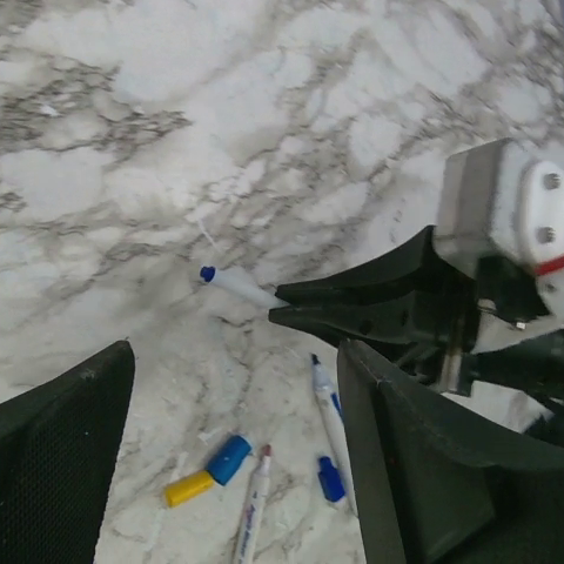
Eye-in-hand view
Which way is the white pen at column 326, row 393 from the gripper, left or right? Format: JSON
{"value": "right"}

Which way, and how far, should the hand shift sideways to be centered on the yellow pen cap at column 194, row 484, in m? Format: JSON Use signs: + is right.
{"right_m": -0.034}

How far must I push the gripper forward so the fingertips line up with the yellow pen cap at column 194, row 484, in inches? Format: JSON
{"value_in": 1.1}

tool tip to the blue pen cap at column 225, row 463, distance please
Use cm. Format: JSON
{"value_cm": 20.3}

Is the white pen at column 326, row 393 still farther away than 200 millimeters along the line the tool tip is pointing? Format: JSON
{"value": false}

